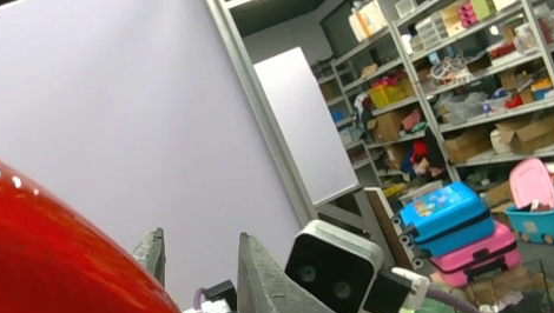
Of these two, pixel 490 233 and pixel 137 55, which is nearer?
pixel 137 55

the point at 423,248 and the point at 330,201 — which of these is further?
the point at 330,201

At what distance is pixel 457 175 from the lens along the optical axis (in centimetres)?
505.0

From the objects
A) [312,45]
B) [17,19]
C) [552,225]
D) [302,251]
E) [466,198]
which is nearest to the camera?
[302,251]

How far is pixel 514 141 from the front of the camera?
4431 millimetres

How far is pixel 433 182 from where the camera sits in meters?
5.328

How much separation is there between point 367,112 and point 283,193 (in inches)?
205.05

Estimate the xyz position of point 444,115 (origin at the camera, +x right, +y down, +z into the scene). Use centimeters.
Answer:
(152.7, -36.8, 498.8)

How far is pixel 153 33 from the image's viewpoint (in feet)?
2.691

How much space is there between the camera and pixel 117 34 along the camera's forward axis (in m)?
0.802

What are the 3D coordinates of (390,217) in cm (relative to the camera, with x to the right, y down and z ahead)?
(84.1, 46.4, 398.2)

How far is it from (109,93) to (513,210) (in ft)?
12.009

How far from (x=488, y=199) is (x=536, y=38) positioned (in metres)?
1.266

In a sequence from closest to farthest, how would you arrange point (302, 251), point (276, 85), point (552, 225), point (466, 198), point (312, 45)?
point (302, 251) → point (466, 198) → point (552, 225) → point (276, 85) → point (312, 45)

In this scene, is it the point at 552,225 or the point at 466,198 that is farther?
the point at 552,225

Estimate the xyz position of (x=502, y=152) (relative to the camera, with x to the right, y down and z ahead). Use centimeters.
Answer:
(185.4, -2.6, 452.7)

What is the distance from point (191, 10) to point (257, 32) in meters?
4.952

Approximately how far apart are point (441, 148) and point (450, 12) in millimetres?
1247

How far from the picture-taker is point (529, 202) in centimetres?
380.3

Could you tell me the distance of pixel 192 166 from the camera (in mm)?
818

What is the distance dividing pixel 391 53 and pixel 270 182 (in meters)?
4.855

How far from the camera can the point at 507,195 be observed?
4232 millimetres

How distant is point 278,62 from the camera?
4.047 m
